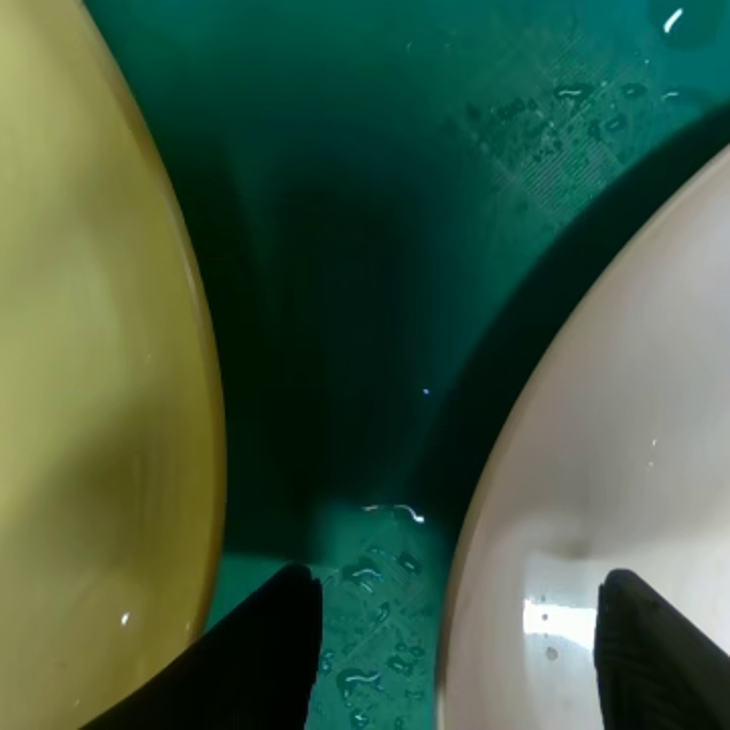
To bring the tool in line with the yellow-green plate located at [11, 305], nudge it left.
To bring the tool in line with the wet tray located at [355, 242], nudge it left.
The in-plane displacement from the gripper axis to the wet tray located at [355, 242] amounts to 1 in left and 2 in up.
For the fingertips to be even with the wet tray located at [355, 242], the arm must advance 1 in.
